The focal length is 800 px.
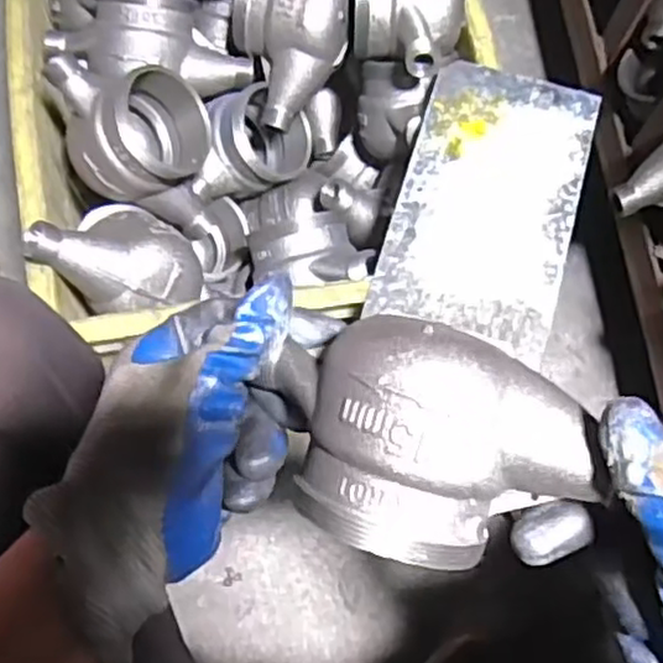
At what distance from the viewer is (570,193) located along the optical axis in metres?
0.57

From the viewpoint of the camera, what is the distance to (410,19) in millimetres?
580

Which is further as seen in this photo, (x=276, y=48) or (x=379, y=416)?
(x=276, y=48)

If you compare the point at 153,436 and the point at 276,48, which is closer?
the point at 153,436

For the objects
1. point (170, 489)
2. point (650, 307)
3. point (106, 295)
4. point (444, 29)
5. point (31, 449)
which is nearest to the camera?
point (170, 489)

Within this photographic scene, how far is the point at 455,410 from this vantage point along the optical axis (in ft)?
0.92

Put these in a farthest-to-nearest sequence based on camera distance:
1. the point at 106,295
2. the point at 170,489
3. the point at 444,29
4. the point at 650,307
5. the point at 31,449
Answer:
the point at 650,307 → the point at 444,29 → the point at 106,295 → the point at 31,449 → the point at 170,489

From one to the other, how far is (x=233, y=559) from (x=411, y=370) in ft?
1.78

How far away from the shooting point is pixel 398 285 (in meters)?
0.53

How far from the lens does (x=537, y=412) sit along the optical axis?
0.939ft

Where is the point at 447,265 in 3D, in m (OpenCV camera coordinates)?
(0.077, -0.044, 0.538)

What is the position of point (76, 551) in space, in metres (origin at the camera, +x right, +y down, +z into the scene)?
(-0.084, 0.072, 0.259)

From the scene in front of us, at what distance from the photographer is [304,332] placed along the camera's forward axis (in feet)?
1.14

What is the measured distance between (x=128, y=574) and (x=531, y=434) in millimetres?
149

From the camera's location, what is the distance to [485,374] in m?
0.28

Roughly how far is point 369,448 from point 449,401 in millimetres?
32

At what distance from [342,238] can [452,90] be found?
13.4 cm

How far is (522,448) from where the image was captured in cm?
28.3

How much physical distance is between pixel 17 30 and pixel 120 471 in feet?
1.51

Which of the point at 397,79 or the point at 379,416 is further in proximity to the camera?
the point at 397,79

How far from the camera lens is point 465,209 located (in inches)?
21.97

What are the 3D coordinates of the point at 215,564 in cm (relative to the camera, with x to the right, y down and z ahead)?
(-11.2, 22.5, 76.2)
